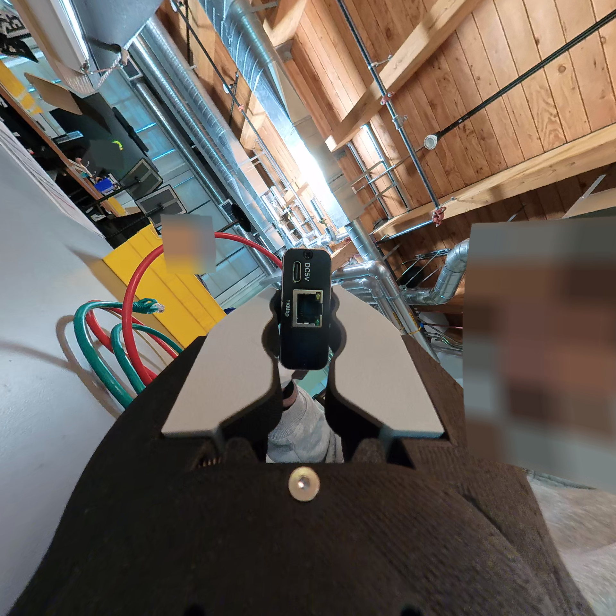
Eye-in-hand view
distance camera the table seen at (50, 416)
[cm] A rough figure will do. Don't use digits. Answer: eleven centimetres
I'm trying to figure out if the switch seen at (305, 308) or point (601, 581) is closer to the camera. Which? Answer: the switch seen at (305, 308)
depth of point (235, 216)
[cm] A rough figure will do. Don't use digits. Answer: three hundred forty-five centimetres
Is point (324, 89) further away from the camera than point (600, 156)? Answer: yes
